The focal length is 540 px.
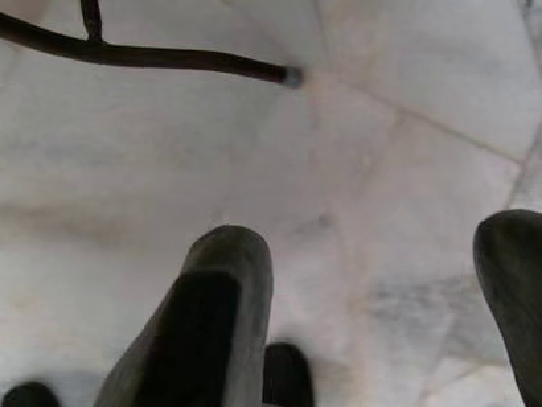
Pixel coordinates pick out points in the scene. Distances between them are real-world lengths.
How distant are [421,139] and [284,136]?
16.8cm

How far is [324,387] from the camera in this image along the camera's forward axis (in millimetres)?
620

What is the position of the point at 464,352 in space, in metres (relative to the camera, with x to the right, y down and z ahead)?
(0.229, 0.176, 0.611)

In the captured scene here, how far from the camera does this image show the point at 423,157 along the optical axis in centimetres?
65.0

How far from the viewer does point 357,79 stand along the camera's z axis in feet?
2.209

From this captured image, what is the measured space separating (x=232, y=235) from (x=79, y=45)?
50.4 centimetres

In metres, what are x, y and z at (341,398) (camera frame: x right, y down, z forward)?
(0.083, 0.229, 0.616)

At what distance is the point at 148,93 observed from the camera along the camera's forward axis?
691mm

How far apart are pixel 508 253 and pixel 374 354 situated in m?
0.565

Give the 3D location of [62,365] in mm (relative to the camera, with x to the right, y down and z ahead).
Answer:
(-245, 192, 648)

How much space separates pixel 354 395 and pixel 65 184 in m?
0.434

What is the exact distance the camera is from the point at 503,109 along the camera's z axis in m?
0.654

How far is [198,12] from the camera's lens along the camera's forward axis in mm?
705

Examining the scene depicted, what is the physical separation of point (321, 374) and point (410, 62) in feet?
1.312

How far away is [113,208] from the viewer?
2.203 feet

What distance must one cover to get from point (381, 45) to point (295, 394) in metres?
0.439

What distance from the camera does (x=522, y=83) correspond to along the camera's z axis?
0.659 m

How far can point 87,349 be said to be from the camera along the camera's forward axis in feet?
2.126
